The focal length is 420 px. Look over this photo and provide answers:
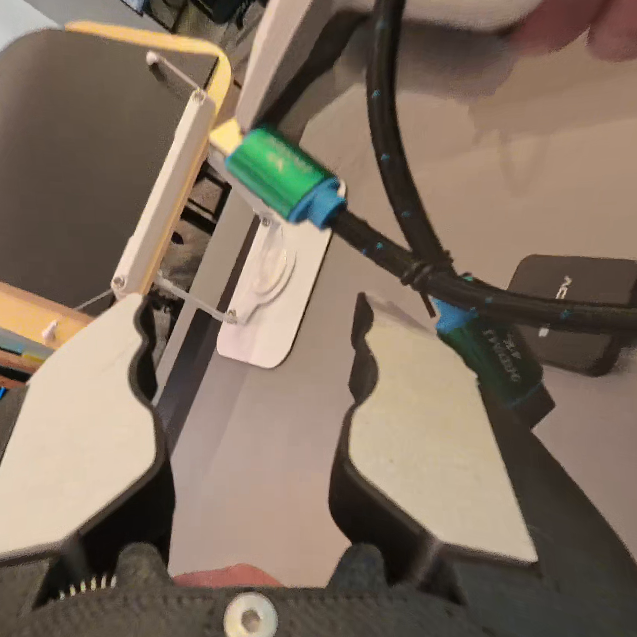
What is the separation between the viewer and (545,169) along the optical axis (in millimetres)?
309

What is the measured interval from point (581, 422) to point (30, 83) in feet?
1.906

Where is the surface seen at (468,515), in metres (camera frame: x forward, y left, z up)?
(0.068, -0.022, -0.030)

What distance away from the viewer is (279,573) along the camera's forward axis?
33.0cm

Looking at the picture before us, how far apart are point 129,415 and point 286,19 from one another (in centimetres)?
10.3

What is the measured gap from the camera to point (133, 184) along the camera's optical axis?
38.3cm

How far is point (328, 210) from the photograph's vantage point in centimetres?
11.5

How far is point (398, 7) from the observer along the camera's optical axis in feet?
0.329

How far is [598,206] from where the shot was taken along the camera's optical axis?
27.6 centimetres

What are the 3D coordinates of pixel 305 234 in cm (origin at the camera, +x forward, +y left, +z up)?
(49.4, 2.1, 9.6)

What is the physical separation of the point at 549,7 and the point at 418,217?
0.077m

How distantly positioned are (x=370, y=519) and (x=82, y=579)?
0.150 feet

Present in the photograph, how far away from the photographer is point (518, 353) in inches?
5.09

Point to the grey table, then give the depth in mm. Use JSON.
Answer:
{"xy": [621, 506], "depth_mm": 212}

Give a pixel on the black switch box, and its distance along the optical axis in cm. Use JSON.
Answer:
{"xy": [591, 280], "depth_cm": 24.7}

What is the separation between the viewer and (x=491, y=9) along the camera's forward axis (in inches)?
4.21
